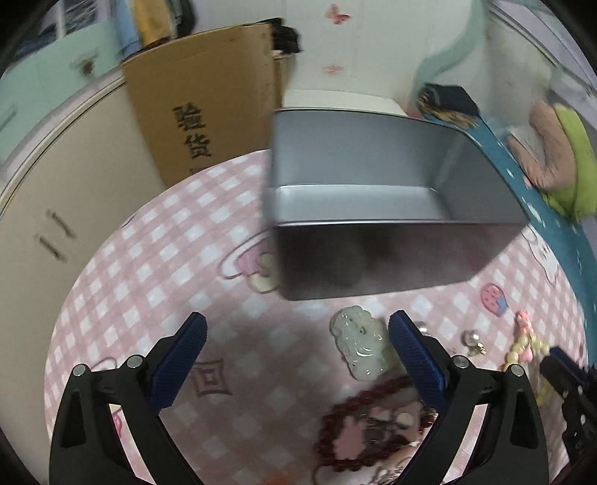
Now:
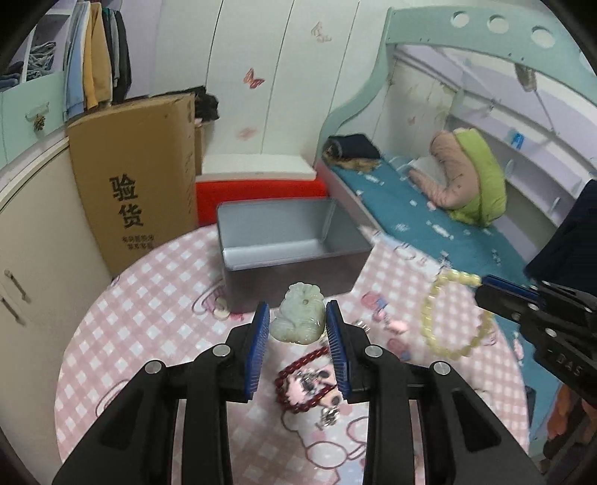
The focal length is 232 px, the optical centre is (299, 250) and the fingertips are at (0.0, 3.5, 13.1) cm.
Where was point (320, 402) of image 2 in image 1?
[382, 461]
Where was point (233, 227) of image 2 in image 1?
[298, 150]
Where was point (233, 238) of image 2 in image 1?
[297, 168]
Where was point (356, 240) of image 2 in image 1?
[501, 202]
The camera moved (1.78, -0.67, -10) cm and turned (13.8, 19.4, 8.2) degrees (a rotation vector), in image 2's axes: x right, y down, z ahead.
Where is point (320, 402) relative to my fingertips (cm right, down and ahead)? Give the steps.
In image 1: (382, 461)
Lens distortion: too large to triangulate
Depth ≈ 16.1 cm
Right of the camera ≈ 1.7 cm
Down from the camera ≈ 12.6 cm
From the fingertips = (right, down, depth) − fingertips = (1.7, 12.6, 16.1) − (0.0, 3.5, 13.1) = (1.7, 9.1, 3.0) cm
Would the fingertips close on that exact spot? no
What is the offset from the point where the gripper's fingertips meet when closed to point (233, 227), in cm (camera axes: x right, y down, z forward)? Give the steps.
In image 1: (298, 150)
Lens distortion: too large to triangulate
Depth ≈ 25.3 cm
Right of the camera ≈ -7.5 cm
Down from the camera ≈ -2.6 cm
From the fingertips = (right, down, depth) − fingertips = (-7.5, -2.6, 25.3) − (0.0, 3.5, 13.1) = (-7.5, -6.1, 12.2) cm
Would the fingertips close on that exact spot? no
